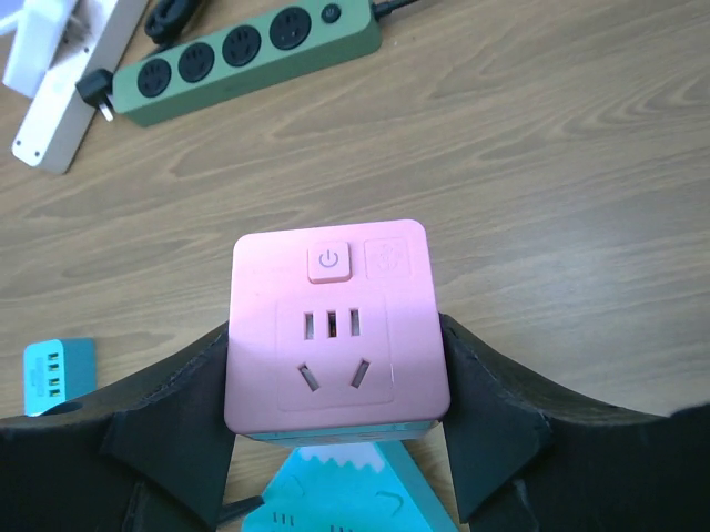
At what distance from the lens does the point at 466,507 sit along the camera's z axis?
0.105 meters

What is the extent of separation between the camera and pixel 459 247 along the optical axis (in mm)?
314

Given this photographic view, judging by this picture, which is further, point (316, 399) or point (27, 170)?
point (27, 170)

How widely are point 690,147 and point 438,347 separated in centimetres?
26.7

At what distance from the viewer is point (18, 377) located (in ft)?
1.414

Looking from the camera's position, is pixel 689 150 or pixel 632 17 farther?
pixel 632 17

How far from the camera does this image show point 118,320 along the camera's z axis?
0.401 m

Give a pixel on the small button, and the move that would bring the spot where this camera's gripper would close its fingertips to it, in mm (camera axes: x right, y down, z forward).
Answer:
(328, 262), offset (-3, -21, -24)

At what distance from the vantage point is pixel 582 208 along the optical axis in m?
0.292

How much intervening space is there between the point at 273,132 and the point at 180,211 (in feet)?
0.364

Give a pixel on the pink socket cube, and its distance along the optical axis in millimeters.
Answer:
(333,355), 118 millimeters

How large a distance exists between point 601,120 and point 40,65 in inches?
19.74

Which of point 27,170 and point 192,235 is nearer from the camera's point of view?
point 192,235

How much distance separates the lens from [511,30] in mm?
322

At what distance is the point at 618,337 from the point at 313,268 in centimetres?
23.8

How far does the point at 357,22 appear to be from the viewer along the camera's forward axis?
330mm

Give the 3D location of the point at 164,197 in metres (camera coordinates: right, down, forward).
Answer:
(-0.177, -0.066, 0.402)

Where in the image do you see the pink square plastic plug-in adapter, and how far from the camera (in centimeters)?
(328, 290), 12.4 centimeters

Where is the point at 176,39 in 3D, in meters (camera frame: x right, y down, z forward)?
(-0.171, -0.218, 0.412)

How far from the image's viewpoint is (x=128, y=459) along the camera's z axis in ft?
0.234
